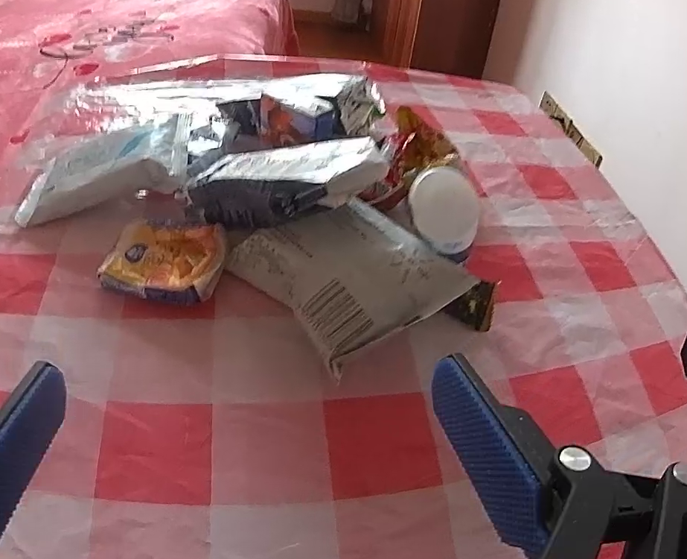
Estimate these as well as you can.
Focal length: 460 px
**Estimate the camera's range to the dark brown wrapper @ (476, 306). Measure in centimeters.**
28 centimeters.

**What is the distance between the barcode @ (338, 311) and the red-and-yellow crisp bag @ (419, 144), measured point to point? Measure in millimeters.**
191 millimeters.

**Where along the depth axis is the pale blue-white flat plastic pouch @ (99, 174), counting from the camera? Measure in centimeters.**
28 centimeters.

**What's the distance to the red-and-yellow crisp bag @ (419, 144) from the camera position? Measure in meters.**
0.36 meters.

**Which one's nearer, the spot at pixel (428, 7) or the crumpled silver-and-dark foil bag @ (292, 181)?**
The crumpled silver-and-dark foil bag @ (292, 181).

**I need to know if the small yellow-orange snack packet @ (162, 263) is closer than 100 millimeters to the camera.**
No.

